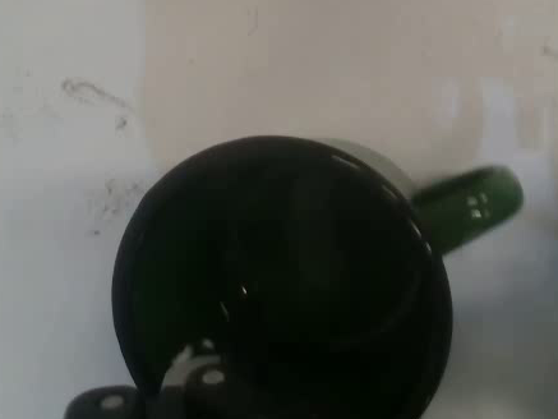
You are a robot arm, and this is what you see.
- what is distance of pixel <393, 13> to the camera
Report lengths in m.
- Its depth is about 0.257 m.
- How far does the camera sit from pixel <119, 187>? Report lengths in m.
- About 0.290 m from the camera.
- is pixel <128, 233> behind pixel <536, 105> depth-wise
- No.
